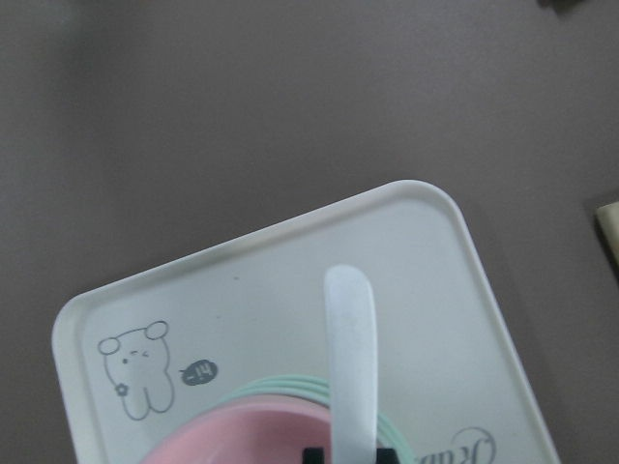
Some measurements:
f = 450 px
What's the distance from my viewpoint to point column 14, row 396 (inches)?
13.6
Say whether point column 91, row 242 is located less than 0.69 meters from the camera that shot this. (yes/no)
Yes
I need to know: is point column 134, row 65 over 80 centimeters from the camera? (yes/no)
No
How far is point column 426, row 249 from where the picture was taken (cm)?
28.3
